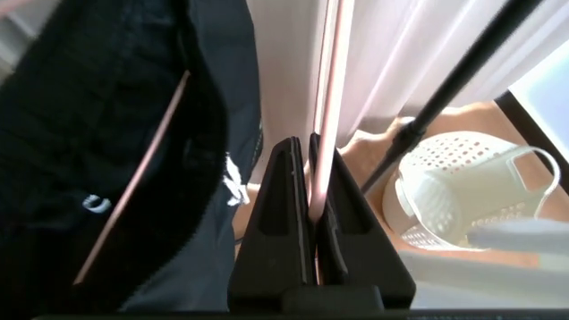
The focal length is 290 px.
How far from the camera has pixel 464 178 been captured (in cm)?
113.0

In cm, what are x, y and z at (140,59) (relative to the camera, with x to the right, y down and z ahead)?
(-10.6, -7.4, 21.3)

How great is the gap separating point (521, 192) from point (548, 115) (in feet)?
1.471

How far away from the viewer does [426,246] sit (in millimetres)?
1006

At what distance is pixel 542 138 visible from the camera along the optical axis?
4.087 feet

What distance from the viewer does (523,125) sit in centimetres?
129.2

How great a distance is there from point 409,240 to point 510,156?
44.4 cm

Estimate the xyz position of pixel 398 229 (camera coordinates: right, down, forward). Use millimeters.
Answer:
(442, 270, 1136)

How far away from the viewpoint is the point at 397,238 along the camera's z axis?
115.0 cm

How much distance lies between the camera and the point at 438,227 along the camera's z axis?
1.133 m

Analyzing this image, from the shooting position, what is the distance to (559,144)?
3.917 feet

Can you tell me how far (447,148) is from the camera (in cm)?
104.2

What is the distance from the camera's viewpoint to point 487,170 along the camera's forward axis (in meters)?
1.050

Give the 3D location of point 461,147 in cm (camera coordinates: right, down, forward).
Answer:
(61.7, -4.2, 102.1)
